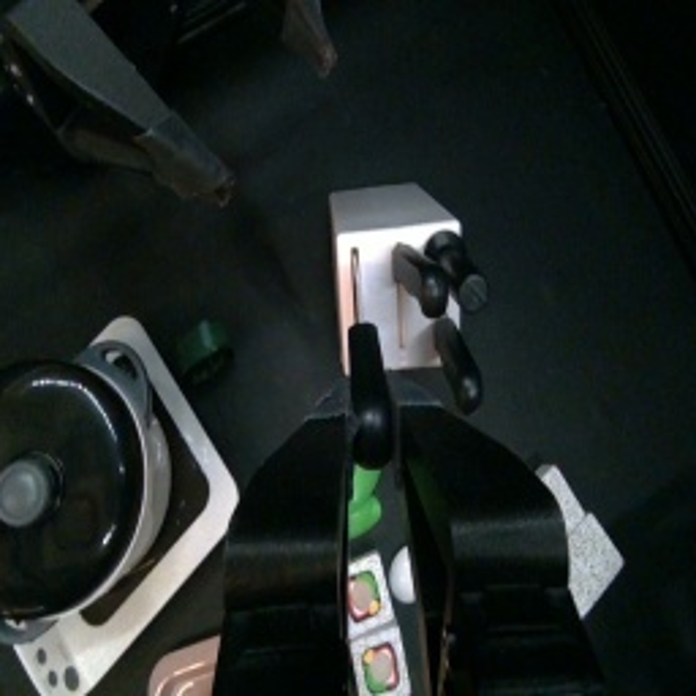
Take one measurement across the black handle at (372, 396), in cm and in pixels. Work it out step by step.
Physical size ≈ 1.1 cm
Edges: (353, 397), (391, 396)
Apparent size = √((391 − 353)² + (397 − 396)²) = 38 px
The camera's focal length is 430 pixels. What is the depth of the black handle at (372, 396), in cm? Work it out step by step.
Distance from the camera = focal length × physical size ÷ apparent size = 430 × 1.1 ÷ 38 = 12.4 cm
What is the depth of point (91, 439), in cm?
24.9
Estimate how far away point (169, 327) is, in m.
0.367
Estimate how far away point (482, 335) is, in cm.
36.6
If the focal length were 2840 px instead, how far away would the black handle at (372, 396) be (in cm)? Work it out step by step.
Distance from the camera = focal length × physical size ÷ apparent size = 2840 × 1.1 ÷ 38 = 82.2 cm
